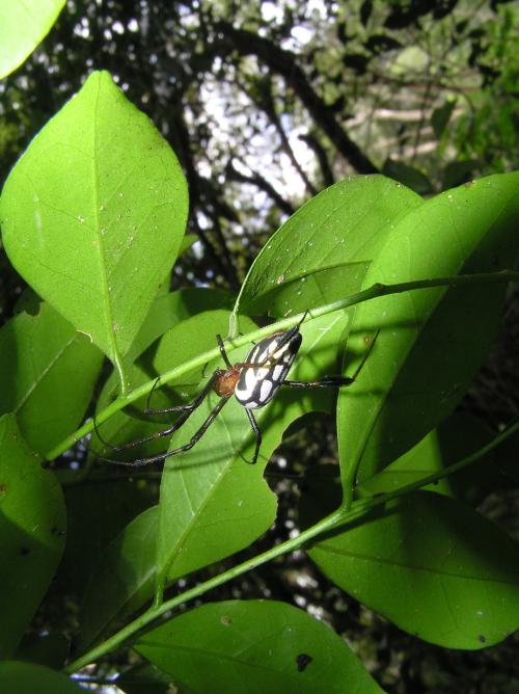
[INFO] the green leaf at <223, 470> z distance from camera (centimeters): 16.3
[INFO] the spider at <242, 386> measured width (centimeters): 2.2
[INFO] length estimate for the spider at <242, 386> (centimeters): 5.4
